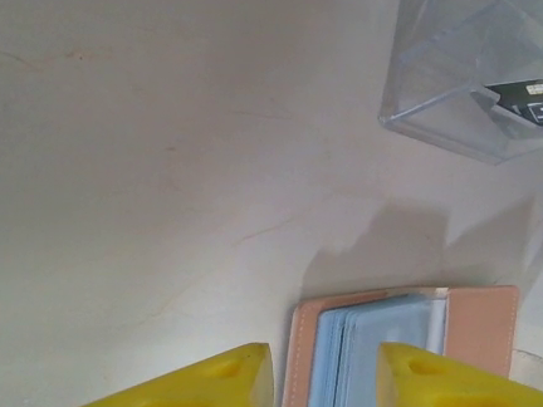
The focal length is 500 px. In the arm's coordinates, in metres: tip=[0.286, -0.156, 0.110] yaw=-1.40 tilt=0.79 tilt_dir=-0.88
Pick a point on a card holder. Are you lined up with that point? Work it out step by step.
Card holder: at (356, 398)
Going straight down, the gripper lands at: (136, 271)
Error right in the image ≈ 0.088 m
Error up in the image ≈ -0.072 m
Image right, in the arm's axes = (cos(yaw), sin(yaw)) = (cos(-1.40), sin(-1.40)) = (0.170, -0.985)
Image up, in the arm's axes = (-sin(yaw), cos(yaw)) = (0.985, 0.170)
Move = error right × image right + error up × image up = 0.088 × (0.170, -0.985) + (-0.072) × (0.985, 0.170) = (-0.056, -0.099) m
Goal = tip + move = (0.286, -0.156) + (-0.056, -0.099) = (0.230, -0.255) m
Length of the move = √((-0.056)² + (-0.099)²) = 0.114 m
Lined up (within 0.02 m)? 0.114 ≥ 0.02, so no
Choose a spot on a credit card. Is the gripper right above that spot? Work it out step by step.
Credit card: at (533, 107)
Going straight down, the gripper lands at: (136, 271)
Error right in the image ≈ 0.178 m
Error up in the image ≈ 0.057 m
Image right, in the arm's axes = (cos(yaw), sin(yaw)) = (cos(-1.40), sin(-1.40)) = (0.170, -0.985)
Image up, in the arm's axes = (-sin(yaw), cos(yaw)) = (0.985, 0.170)
Move = error right × image right + error up × image up = 0.178 × (0.170, -0.985) + 0.057 × (0.985, 0.170) = (0.086, -0.166) m
Goal = tip + move = (0.286, -0.156) + (0.086, -0.166) = (0.372, -0.322) m
Length of the move = √(0.086² + (-0.166)²) = 0.187 m
Lined up (within 0.02 m)? 0.187 ≥ 0.02, so no
